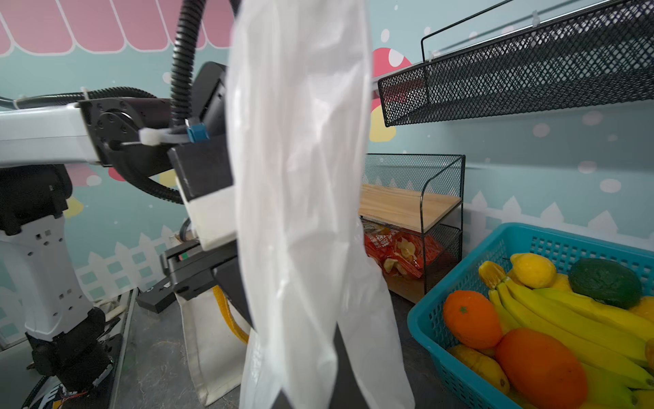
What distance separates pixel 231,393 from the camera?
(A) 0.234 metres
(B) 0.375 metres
B
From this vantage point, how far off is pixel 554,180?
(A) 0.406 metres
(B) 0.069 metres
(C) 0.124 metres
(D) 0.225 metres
A
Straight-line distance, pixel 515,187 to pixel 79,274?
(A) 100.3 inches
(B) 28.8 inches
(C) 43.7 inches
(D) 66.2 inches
C
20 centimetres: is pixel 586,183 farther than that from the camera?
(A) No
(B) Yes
B
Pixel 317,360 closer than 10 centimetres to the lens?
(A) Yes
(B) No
A
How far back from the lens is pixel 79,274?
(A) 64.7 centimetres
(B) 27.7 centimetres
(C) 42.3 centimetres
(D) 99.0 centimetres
A
